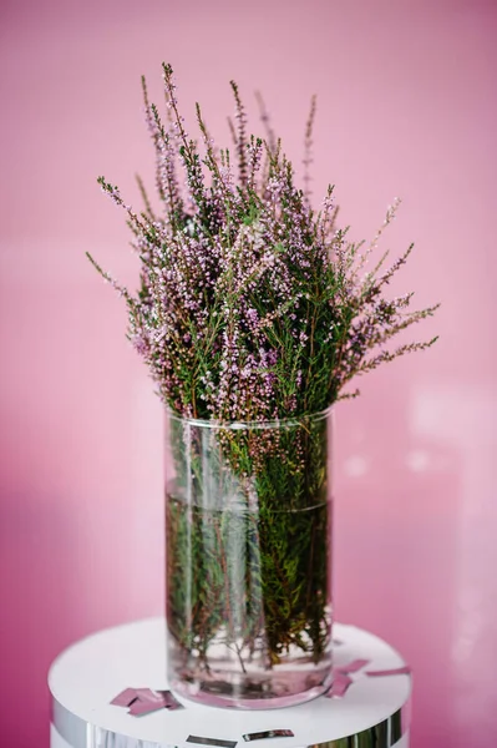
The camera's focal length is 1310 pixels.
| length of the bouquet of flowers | 404 mm |
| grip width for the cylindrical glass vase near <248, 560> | 113 mm |
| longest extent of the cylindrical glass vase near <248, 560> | 198 mm |
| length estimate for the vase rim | 113 mm |
